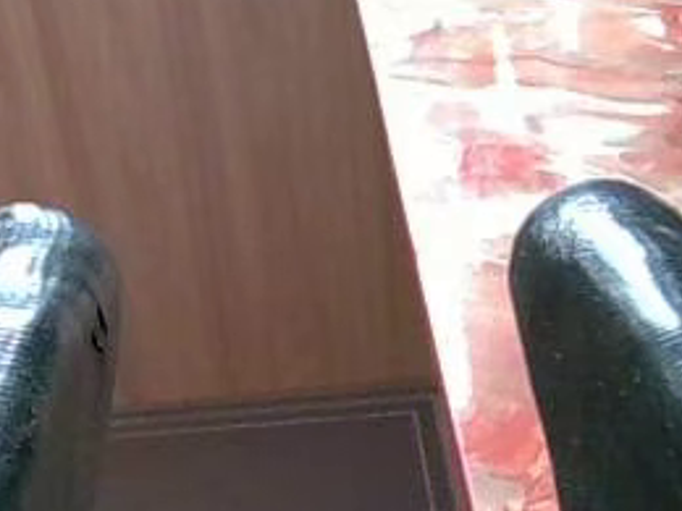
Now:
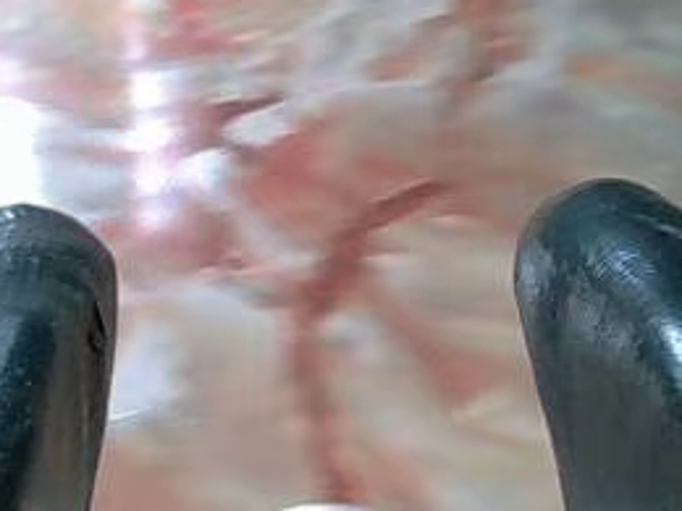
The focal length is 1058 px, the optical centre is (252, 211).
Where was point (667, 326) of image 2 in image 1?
on the gripper
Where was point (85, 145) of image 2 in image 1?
[604, 111]
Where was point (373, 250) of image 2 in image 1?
out of view
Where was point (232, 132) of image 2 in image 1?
out of view
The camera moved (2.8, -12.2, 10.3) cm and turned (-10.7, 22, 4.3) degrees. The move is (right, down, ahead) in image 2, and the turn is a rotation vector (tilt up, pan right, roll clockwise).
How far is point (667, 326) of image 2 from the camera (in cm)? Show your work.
In image 1: it moves with the camera, so can't triangulate
Estimated depth ≈ 7.9 cm
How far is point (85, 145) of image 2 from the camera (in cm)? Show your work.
In image 1: (604, 111)
Lens distortion: small
Without the rotation = (604, 111) rotated by (10.7, -22, -4.3) degrees = (174, -97)
Shift in y = -97 − 145 = -242 px
Pixels from centre = -97 − 211 = -308 px
Depth = (focal length × move down − pixels from centre × move ahead) ÷ shift = (1058 × (-12.2) − (-308) × 10.3) ÷ (-242) = (-12907.6 − (-3172.4)) ÷ (-242) = -9735.2 ÷ (-242) = 40.2 cm
